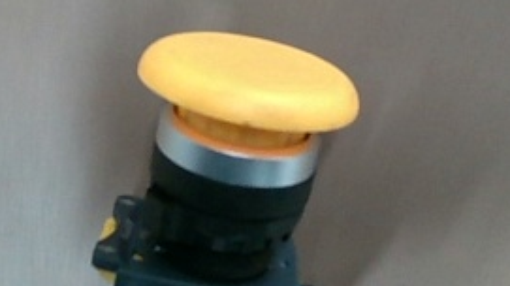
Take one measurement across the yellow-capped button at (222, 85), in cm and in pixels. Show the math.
Actual size ≈ 3.8 cm
Opposite edges: (141, 74), (359, 105)
Apparent size = √((359 - 141)² + (105 - 74)²) = 220 px
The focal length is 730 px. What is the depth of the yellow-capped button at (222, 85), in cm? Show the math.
Depth = focal length · actual size / apparent size = 730 · 3.8 / 220 = 12.6 cm
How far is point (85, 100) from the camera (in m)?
0.162
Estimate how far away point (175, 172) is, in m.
0.124
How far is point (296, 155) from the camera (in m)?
0.125
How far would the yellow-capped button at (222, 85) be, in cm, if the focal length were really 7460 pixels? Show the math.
Depth = focal length · actual size / apparent size = 7460 · 3.8 / 220 = 128.9 cm
